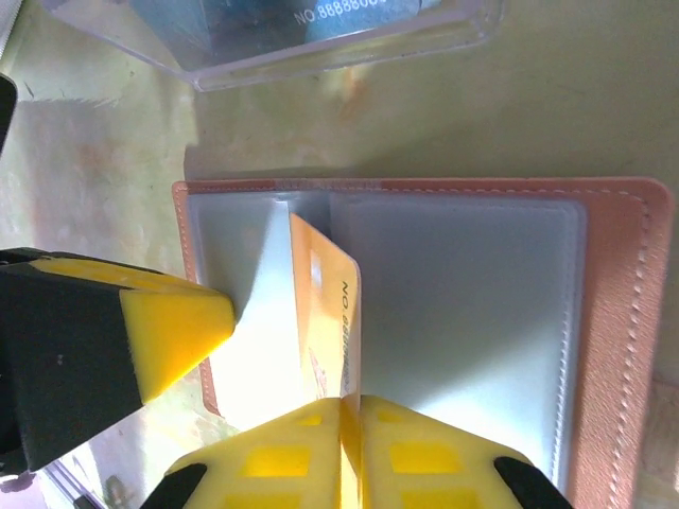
- camera range to the spot at pixel (522, 243) (metres): 0.087
- camera range to the orange-gold credit card at (331, 308) (metres): 0.102
- camera range to the spot at pixel (185, 178) (metres): 0.167
- camera range to the spot at pixel (561, 385) (metres): 0.086
- camera range to the spot at pixel (655, 366) (metres): 0.081
- camera range to the spot at pixel (640, 332) (metres): 0.077
- distance between the spot at pixel (561, 385) and the orange-gold credit card at (331, 308) (metres): 0.053
